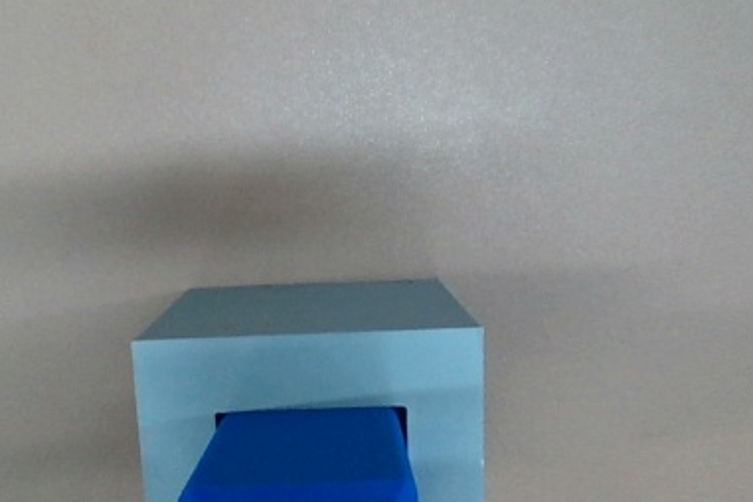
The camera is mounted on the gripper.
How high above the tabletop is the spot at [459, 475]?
Measured up from the tabletop, the spot at [459, 475] is at 7.7 centimetres.
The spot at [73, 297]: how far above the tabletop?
Measured up from the tabletop, the spot at [73, 297] is at 0.0 centimetres.
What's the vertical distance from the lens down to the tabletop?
The lens's height over the tabletop is 27.0 centimetres.
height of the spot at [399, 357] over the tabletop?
The spot at [399, 357] is 7.6 centimetres above the tabletop.
